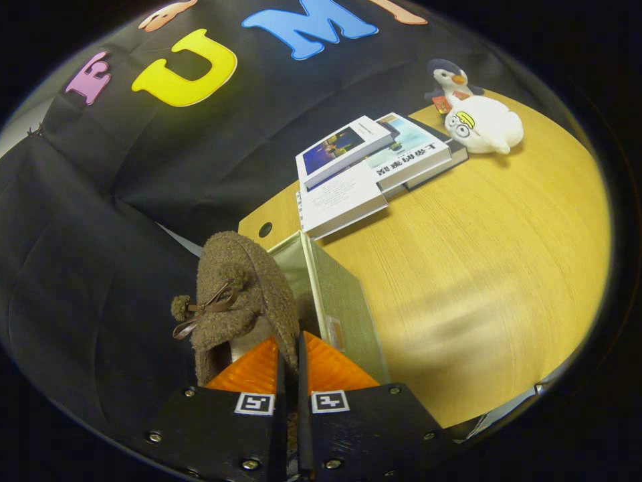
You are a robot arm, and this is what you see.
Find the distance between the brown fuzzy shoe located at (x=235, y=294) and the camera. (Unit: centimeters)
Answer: 13 cm
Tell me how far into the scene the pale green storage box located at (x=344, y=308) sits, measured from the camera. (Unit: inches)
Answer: 10 in
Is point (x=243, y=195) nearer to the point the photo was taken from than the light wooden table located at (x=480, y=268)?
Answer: No
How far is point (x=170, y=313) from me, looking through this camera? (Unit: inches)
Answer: 25 in
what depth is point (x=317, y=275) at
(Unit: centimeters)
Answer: 22 cm
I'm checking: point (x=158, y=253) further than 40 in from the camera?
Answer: No
